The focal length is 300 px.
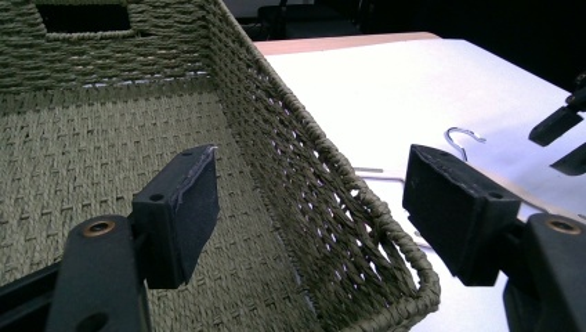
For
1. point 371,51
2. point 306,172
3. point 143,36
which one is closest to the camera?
point 306,172

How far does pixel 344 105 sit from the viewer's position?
1.370ft

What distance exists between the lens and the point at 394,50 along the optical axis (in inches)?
23.25

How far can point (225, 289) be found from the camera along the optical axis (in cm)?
21.0

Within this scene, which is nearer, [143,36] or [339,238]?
[339,238]

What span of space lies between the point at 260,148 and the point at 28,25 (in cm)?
27.1

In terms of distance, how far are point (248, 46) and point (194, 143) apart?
0.123 metres

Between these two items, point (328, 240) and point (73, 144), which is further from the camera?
point (73, 144)

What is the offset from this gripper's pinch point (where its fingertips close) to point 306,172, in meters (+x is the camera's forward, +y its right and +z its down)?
(0.077, 0.003, 0.008)

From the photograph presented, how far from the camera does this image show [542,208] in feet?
1.065

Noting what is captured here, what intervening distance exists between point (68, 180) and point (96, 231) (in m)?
0.246

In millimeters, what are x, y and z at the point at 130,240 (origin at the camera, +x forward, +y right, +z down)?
(65, -35, 16)

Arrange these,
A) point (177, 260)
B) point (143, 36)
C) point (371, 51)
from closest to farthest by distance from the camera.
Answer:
point (177, 260)
point (143, 36)
point (371, 51)

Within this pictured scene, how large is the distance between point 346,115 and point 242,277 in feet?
0.849

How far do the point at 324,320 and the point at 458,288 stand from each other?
123 mm

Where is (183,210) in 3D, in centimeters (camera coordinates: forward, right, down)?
(7.6, -2.8, 1.1)

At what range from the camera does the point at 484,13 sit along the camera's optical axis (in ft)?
3.692

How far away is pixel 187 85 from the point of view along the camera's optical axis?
0.390 m

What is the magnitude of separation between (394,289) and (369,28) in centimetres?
174.2

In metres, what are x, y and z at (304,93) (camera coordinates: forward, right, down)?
(0.427, 0.016, -0.104)

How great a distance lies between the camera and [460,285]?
0.245 meters

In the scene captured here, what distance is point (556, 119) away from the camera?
0.292 meters

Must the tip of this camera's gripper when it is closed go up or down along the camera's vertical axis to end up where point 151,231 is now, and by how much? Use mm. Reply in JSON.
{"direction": "down", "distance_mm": 20}

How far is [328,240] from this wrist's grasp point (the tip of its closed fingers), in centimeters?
8.2

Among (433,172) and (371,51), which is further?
(371,51)

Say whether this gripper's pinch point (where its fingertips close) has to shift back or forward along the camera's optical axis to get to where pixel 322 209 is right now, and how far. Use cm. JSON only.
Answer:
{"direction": "forward", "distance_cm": 6.6}

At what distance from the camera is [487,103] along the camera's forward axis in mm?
484
